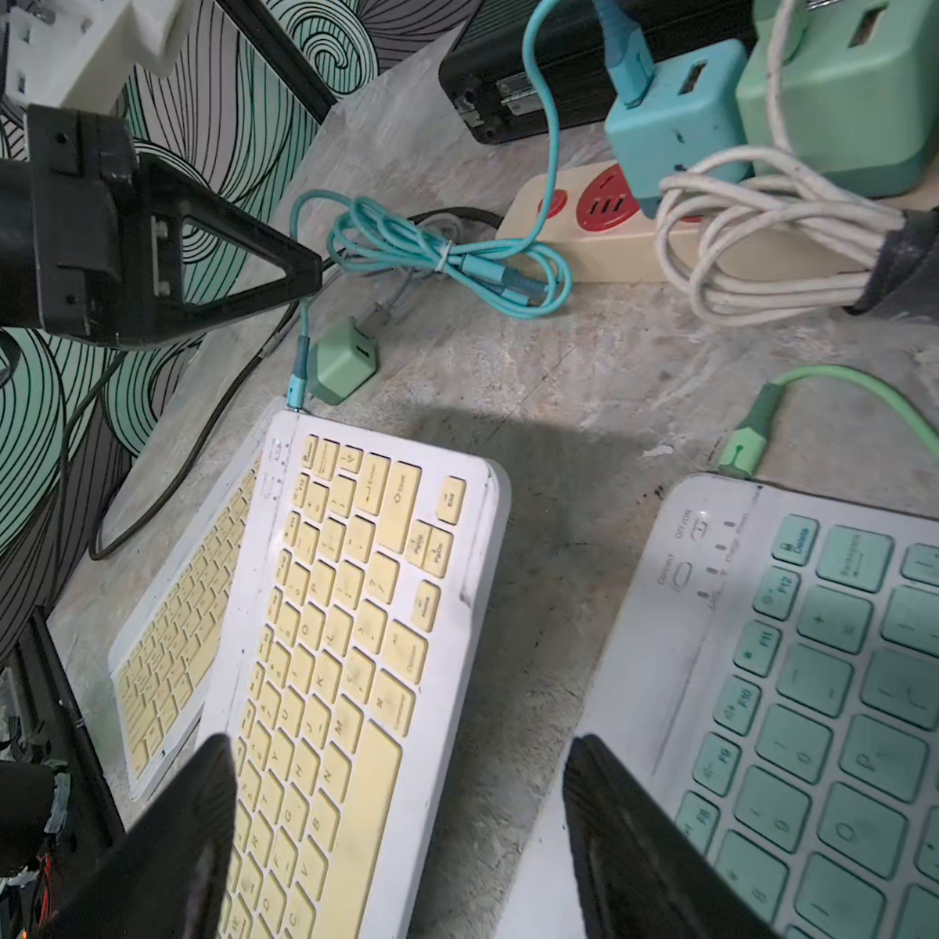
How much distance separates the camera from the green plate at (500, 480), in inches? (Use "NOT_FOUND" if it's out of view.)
NOT_FOUND
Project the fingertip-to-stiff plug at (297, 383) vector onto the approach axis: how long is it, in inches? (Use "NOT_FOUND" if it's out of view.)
9.2 inches
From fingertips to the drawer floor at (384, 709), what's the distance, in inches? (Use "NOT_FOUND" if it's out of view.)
NOT_FOUND
